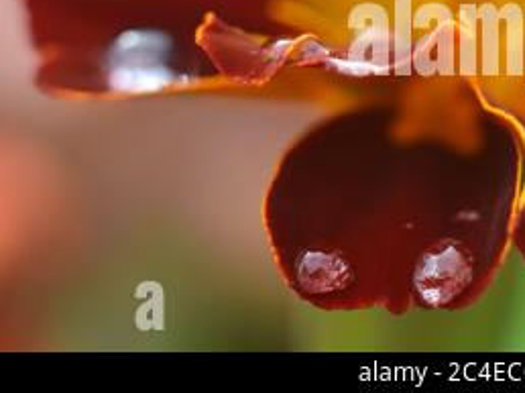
Point (78, 145) or the curled petal at (393, 214), farther from camera? Answer in JSON. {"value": "point (78, 145)"}
Roughly how far is point (78, 145) from point (228, 131) in the actual scene (cm)? Answer in JSON. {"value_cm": 1.0}
How far away from the viewer does point (188, 208) sit (cm)? Answer in JSON. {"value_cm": 17.1}
Let me know whether point (21, 147) is farther from the camera than 10 centimetres. Answer in JSON. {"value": true}
